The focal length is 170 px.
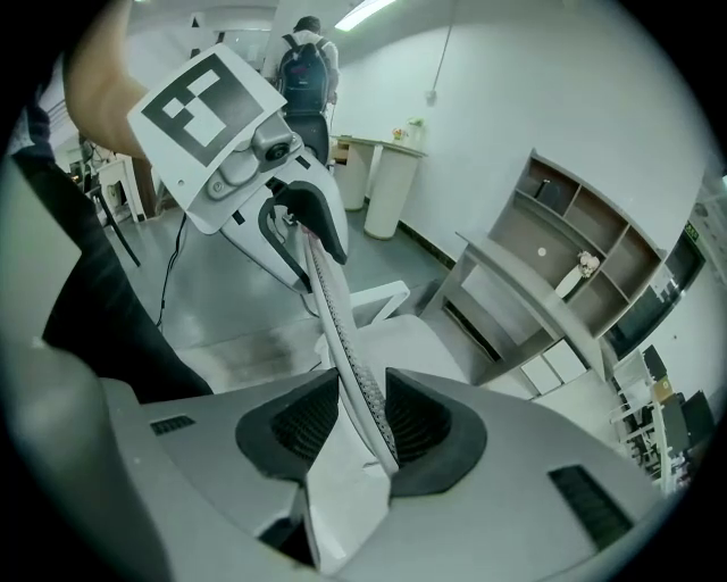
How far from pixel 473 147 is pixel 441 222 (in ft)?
2.089

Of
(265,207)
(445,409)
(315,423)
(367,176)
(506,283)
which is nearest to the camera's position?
(445,409)

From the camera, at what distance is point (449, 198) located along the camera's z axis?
1.196 meters

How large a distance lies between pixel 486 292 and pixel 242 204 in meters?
1.346

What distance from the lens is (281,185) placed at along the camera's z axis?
130mm

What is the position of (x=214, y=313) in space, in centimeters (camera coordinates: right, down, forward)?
(-70.4, 11.9, 65.9)

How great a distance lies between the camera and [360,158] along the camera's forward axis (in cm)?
143.2

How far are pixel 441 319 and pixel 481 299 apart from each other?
0.353m

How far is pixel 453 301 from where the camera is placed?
3.514 feet

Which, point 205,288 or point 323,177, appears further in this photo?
point 205,288

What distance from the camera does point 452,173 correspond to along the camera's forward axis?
110.0 centimetres

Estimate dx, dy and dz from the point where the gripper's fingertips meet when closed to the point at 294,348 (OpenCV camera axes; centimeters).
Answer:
(-35.6, 26.9, 74.7)

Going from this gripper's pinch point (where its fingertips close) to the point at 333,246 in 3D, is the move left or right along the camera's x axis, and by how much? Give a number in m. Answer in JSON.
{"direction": "left", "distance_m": 0.023}

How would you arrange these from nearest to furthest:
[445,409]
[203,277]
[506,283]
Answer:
[445,409] → [506,283] → [203,277]

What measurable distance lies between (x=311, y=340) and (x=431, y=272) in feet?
3.172

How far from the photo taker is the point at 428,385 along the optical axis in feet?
0.238

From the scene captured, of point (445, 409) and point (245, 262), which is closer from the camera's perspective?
point (445, 409)

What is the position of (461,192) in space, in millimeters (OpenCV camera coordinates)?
(750, -724, 1095)

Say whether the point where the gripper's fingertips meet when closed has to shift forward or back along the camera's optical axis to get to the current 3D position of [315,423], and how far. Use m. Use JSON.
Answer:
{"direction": "back", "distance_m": 0.027}

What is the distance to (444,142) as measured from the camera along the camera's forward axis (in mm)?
1053

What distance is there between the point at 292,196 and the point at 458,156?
58.27 inches

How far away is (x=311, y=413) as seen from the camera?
76mm

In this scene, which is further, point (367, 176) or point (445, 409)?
point (367, 176)

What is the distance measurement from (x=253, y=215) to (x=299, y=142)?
2.89 inches

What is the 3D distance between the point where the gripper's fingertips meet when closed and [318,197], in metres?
0.146

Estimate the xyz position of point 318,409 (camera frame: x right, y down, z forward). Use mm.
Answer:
(-24, 68, 82)

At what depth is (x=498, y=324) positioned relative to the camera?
0.962 m
